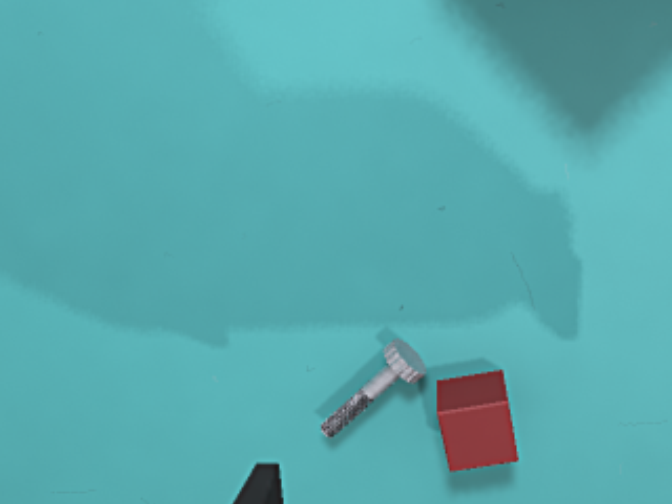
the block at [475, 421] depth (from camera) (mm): 235
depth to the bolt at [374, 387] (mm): 248
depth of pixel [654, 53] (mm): 217
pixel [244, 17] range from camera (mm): 227
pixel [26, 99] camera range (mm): 242
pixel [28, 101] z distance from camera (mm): 242
